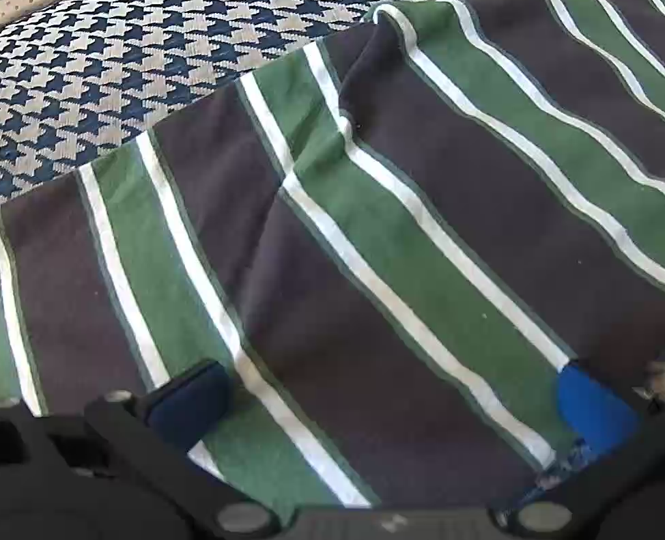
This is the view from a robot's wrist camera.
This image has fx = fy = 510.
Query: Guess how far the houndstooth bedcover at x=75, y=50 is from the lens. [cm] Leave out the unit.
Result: 26.0
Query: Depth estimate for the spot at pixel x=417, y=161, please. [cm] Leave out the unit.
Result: 18.4
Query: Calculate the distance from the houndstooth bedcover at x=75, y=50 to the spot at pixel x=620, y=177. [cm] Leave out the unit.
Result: 29.7
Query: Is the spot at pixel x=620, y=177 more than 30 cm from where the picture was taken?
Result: Nope.
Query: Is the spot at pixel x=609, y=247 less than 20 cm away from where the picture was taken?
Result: Yep.
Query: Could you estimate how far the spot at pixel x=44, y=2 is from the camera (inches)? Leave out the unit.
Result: 11.8
